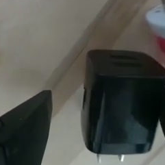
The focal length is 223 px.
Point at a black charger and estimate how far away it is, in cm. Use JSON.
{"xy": [124, 100], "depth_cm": 9.3}
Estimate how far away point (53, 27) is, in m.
0.109
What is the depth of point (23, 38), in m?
0.109
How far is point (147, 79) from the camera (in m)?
0.091
